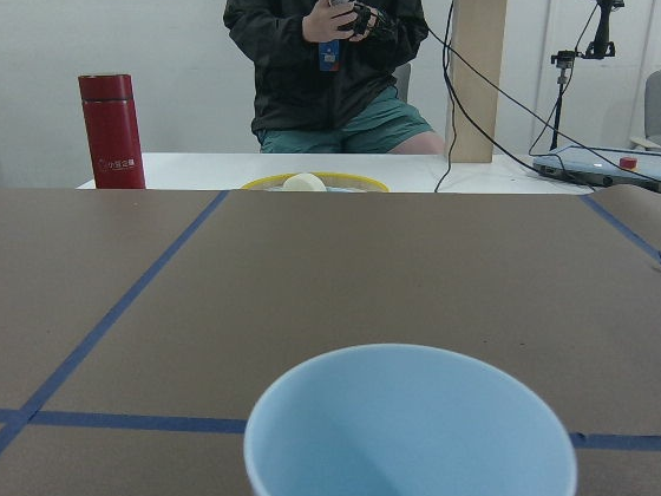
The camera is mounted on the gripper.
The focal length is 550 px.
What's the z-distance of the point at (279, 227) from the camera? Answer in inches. 20.3
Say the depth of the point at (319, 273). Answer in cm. 42.1
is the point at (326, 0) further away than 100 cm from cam Yes
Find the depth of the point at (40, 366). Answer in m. 0.310
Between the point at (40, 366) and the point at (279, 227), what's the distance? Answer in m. 0.252
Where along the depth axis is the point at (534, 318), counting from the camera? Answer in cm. 35.3
